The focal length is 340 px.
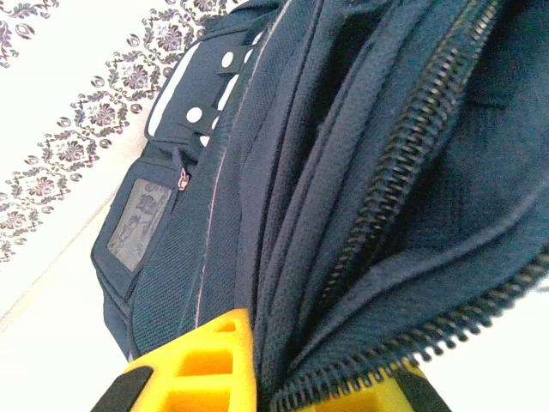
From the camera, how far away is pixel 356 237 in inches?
2.56

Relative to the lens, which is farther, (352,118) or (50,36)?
(50,36)

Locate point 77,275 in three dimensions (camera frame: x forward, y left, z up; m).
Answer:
(0.445, 0.254, -0.089)

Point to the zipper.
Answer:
[403, 172]

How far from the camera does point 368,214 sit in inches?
2.54

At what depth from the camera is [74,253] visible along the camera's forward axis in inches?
18.10

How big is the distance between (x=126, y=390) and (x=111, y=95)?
39.9 centimetres

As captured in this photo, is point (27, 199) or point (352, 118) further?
point (27, 199)

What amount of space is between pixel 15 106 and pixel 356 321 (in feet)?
1.329

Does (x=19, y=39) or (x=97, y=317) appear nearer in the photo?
(x=19, y=39)

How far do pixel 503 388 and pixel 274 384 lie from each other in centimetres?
25.4

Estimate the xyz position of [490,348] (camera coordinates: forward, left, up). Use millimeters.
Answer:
(242, -161, -101)

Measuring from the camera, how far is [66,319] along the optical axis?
0.434m

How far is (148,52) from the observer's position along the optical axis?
14.90 inches

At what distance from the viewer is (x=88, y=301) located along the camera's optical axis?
1.394 ft

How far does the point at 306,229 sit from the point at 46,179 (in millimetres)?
444

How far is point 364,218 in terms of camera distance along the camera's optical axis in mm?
64

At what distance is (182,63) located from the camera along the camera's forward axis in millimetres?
362
